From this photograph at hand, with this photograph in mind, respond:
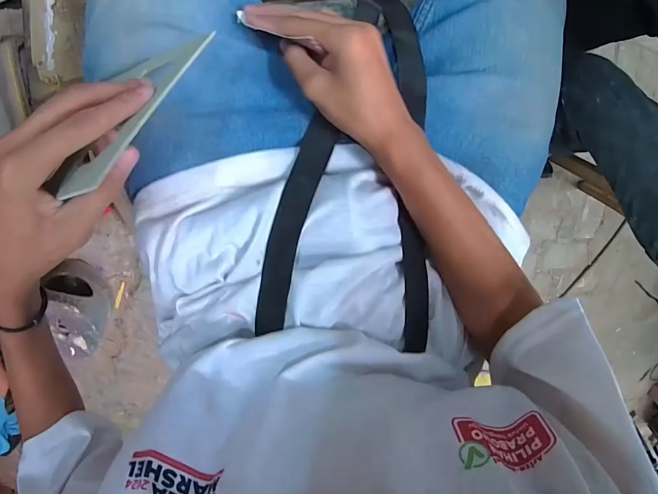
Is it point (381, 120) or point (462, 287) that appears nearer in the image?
point (381, 120)

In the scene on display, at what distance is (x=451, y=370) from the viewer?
12.11 inches

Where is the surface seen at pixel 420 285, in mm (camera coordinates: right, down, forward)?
(71, 29, 305)

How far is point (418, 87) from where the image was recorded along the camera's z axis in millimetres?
312

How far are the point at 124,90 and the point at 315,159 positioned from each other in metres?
0.151

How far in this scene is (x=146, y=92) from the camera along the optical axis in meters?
0.186

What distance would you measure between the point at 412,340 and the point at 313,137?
17.0 centimetres

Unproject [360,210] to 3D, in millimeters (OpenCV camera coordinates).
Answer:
(22, -25, 280)

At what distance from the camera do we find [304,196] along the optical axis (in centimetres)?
28.6

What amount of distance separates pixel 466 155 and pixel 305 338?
194 millimetres

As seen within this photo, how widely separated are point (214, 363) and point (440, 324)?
0.174 meters

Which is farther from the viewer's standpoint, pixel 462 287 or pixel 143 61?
pixel 462 287

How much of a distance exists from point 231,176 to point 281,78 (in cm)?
8.7

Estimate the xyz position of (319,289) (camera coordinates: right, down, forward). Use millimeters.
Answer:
(-6, 29, 278)

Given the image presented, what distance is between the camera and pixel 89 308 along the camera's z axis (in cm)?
92.8

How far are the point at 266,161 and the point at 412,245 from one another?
12.7 cm

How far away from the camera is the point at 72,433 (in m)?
0.239

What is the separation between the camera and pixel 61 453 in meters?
0.228

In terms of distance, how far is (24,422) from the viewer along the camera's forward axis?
0.747 ft

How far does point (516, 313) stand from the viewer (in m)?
0.294
